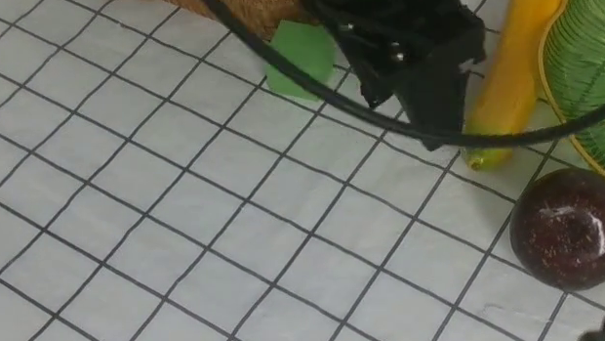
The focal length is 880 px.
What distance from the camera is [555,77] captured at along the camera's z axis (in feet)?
1.782

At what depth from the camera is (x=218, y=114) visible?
582 millimetres

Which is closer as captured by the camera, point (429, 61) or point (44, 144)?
point (429, 61)

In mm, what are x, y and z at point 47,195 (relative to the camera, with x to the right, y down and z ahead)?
(-159, 16, 559)

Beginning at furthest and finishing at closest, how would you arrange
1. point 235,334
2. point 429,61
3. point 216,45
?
point 216,45 > point 235,334 > point 429,61

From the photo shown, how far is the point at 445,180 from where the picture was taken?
533 millimetres

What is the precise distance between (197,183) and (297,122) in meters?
0.076

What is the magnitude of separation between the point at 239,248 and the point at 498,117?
170mm

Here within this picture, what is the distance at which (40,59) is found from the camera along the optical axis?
24.82 inches

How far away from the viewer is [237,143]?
1.859 ft

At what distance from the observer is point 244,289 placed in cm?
50.2

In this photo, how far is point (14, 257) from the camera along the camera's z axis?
534 millimetres

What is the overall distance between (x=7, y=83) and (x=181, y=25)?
126 mm

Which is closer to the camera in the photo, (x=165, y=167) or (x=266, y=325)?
(x=266, y=325)

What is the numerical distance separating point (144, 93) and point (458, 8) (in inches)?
10.84

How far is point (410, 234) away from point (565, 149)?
113mm

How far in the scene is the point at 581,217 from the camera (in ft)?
1.460

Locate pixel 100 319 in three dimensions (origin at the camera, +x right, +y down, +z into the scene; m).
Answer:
(-0.113, 0.084, 0.502)

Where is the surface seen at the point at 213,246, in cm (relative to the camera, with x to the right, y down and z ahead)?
(-5.2, 4.5, 52.1)

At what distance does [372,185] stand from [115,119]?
179 millimetres

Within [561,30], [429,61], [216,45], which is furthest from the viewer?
[216,45]

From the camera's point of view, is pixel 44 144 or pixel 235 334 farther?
pixel 44 144

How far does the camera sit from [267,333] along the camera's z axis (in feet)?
1.586
